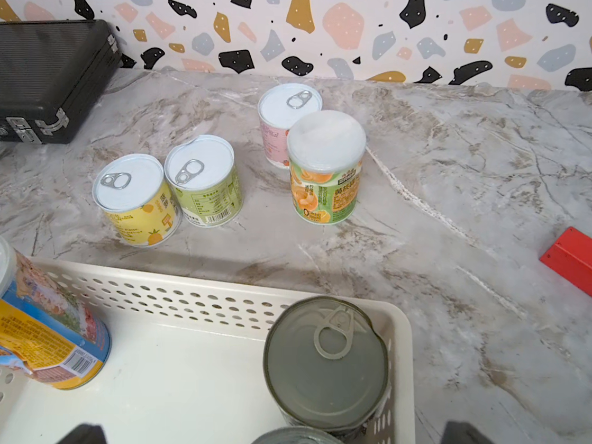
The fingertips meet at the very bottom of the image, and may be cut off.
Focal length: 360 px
Query: What direction, left or right, puts the gripper in line with the green can at (200,168)? Answer in JSON.
Result: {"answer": "left"}
Query: Relative to the gripper, is the yellow can at (133,197) on the left? Answer in JSON.
Result: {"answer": true}
Query: Project the fingertip-to-green can at (200,168) vector onto the approach axis: how long is it? I need it in inches. Answer in JSON.
Result: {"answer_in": 11.9}
Query: The yellow can at (133,197): how far in front of the fingers, along the direction the hand points? I need it in inches. Answer in JSON.
Result: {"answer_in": 10.9}
